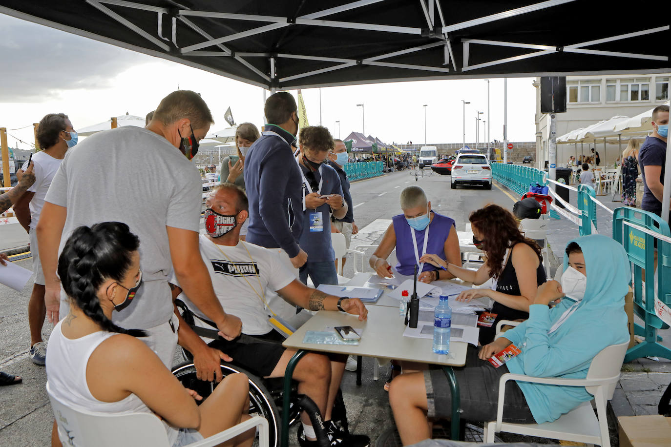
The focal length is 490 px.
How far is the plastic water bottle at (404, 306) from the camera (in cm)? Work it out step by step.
Edges: (406, 290), (402, 317)
Physical size: about 16.1 cm
Size in the image = sqrt((406 - 402)^2 + (317 - 290)^2) = 27 px
Distance from the camera = focal length * physical size / size in the image = 490 * 16.1 / 27 = 292.2 cm
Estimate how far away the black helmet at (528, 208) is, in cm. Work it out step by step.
Edges: (512, 210), (541, 210)
Physical size: about 34.8 cm
Size in the image = 541 - 512 = 29 px
Distance from the camera = focal length * physical size / size in the image = 490 * 34.8 / 29 = 588.0 cm
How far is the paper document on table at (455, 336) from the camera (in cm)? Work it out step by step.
Edges: (406, 327), (478, 337)
Physical size: about 38.0 cm
Size in the image = sqrt((478 - 406)^2 + (337 - 327)^2) = 73 px
Distance from the camera = focal length * physical size / size in the image = 490 * 38.0 / 73 = 255.1 cm
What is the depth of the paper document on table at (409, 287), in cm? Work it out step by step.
Edges: (392, 290), (435, 287)
Physical size: about 29.1 cm
Size in the image = sqrt((435 - 392)^2 + (290 - 287)^2) = 43 px
Distance from the camera = focal length * physical size / size in the image = 490 * 29.1 / 43 = 331.6 cm
